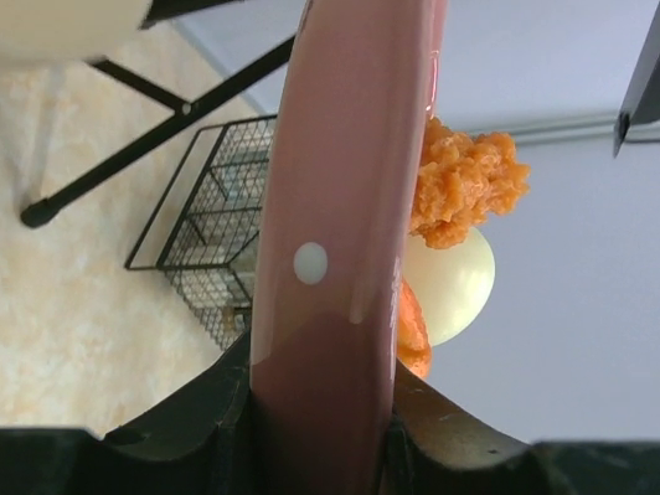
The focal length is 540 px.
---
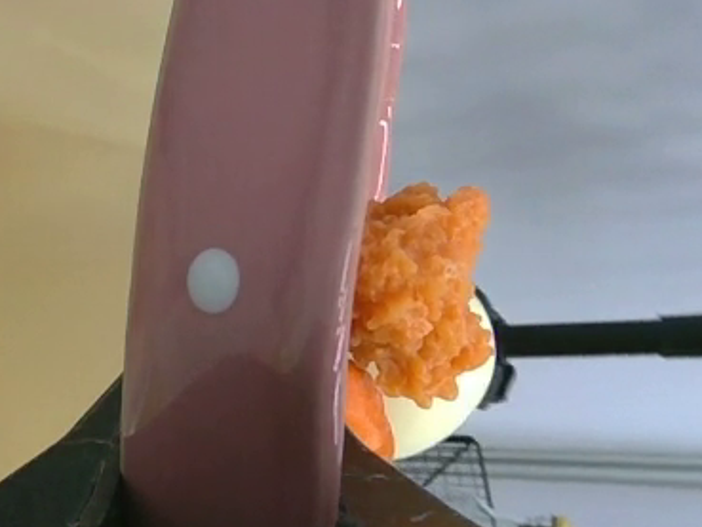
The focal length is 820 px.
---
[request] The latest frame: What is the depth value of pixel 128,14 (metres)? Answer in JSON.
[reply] {"result_m": 0.303}
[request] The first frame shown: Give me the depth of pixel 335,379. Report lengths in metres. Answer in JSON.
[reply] {"result_m": 0.085}
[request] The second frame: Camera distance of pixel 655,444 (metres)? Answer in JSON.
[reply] {"result_m": 1.014}
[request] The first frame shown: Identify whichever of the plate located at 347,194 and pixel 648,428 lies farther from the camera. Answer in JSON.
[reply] {"result": "pixel 648,428"}
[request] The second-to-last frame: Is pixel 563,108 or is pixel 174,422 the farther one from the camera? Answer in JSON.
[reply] {"result": "pixel 563,108"}
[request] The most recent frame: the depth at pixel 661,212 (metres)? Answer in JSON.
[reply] {"result_m": 0.653}
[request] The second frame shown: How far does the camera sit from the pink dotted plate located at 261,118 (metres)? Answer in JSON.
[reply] {"result_m": 0.084}
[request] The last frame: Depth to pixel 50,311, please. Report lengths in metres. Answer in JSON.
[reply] {"result_m": 0.363}
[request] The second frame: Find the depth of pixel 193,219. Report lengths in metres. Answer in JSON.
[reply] {"result_m": 0.085}
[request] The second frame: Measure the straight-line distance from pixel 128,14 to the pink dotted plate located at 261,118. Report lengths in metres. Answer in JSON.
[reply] {"result_m": 0.245}
